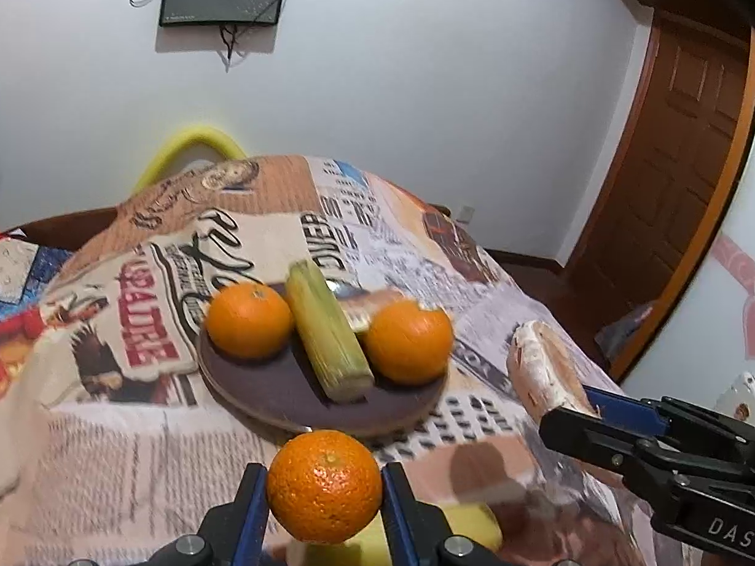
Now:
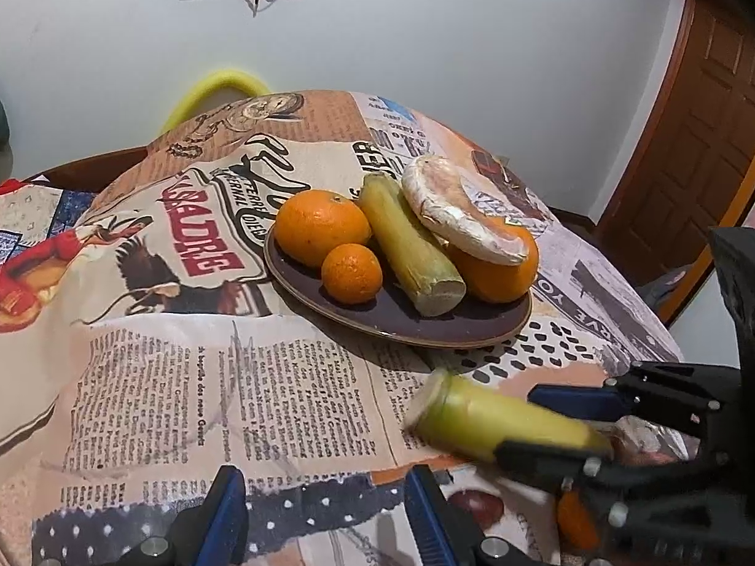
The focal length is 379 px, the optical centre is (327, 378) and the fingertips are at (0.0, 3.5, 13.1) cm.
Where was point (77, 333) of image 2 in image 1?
[38, 414]
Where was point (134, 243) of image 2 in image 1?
[86, 331]
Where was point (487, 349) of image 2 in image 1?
[397, 431]
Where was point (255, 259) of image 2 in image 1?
[189, 349]
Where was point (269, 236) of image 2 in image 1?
[203, 326]
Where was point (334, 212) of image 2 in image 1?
[254, 308]
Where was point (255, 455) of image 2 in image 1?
[174, 532]
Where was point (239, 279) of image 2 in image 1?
[172, 371]
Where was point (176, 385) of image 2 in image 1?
[115, 468]
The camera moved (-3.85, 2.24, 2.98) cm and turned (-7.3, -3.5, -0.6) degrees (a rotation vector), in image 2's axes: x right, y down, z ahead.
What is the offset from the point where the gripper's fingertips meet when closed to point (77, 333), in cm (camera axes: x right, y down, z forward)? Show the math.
Match in image 1: (38, 414)
Lens distortion: too large to triangulate
Depth ≈ 18.2 cm
Right of the camera ≈ -14.3 cm
Down from the camera ≈ -2.6 cm
Offset = (right, down, depth) − fingertips = (-14.3, -2.6, 18.2) − (0.0, 3.5, 13.1) = (-14.3, -6.1, 5.1) cm
Is that point where the fingertips would close? no
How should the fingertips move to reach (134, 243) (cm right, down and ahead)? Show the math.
Match in image 1: (86, 331)
Lens distortion: too large to triangulate
Depth ≈ 22.7 cm
Right of the camera ≈ -13.5 cm
Down from the camera ≈ -9.4 cm
Offset = (right, down, depth) − fingertips = (-13.5, -9.4, 22.7) − (0.0, 3.5, 13.1) = (-13.5, -12.9, 9.6) cm
Is that point where the fingertips would close? no
